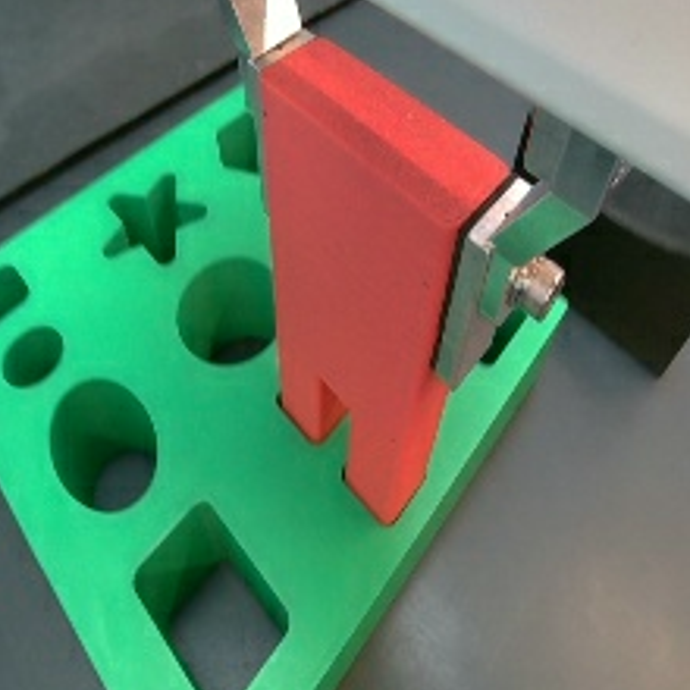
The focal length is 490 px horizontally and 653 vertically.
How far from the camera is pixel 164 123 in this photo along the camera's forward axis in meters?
0.387

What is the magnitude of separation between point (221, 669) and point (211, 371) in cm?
10.0

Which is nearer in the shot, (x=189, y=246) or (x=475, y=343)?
(x=475, y=343)

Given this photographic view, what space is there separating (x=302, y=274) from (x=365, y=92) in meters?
0.047

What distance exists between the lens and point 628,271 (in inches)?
11.10

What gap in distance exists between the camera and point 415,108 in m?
0.126

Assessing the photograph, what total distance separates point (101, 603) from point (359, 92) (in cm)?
16.1

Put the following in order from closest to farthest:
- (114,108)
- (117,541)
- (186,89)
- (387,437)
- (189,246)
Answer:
(387,437)
(117,541)
(189,246)
(114,108)
(186,89)

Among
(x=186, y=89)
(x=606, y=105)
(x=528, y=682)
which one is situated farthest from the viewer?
(x=186, y=89)

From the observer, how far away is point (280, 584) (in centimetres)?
18.4

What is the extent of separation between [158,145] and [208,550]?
191 millimetres

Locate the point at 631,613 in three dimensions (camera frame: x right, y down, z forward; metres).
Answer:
(0.136, 0.096, 0.231)

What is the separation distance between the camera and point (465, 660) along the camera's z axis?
0.218 metres

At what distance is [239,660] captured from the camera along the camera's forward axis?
0.703ft

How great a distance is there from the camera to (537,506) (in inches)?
10.02

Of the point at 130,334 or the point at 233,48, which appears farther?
the point at 233,48

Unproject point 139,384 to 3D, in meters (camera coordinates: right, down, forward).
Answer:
(-0.094, 0.013, 0.222)

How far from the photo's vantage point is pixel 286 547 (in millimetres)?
190

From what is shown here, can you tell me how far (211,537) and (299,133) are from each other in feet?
0.486

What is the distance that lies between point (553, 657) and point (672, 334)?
0.155 meters

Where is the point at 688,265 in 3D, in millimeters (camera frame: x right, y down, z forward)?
(178, -31, 257)

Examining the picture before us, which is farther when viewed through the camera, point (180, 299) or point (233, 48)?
point (233, 48)

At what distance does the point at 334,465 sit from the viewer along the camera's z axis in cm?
20.8
